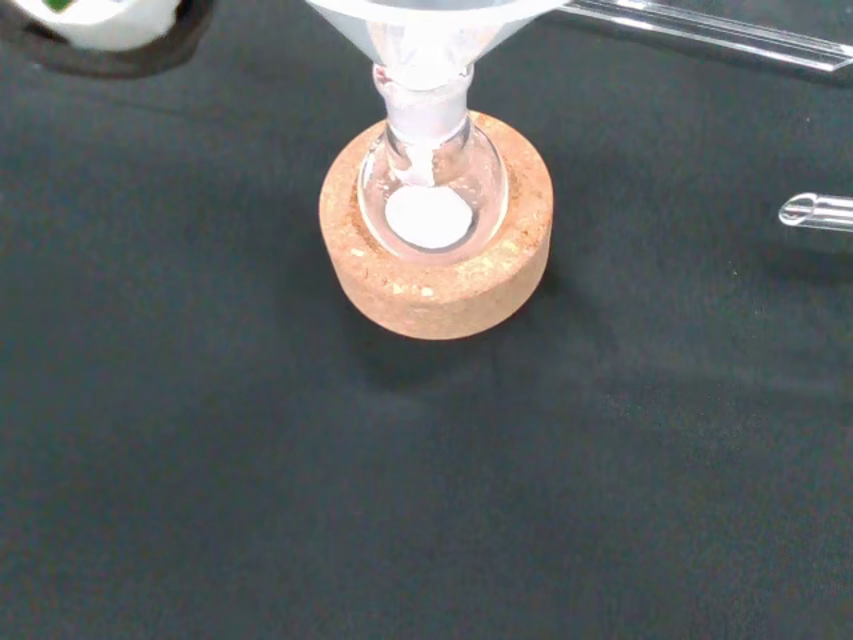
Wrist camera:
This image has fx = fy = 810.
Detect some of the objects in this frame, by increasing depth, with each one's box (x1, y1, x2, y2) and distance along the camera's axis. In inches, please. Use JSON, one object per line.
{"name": "clear glass tube", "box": [357, 65, 508, 264], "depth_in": 10.0}
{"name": "glass flask", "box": [308, 0, 561, 265], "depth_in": 10.0}
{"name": "cork ring stand", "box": [320, 113, 553, 340], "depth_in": 10.2}
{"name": "white powder", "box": [385, 185, 473, 251], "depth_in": 10.3}
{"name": "clear glass tube", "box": [780, 193, 853, 232], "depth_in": 11.0}

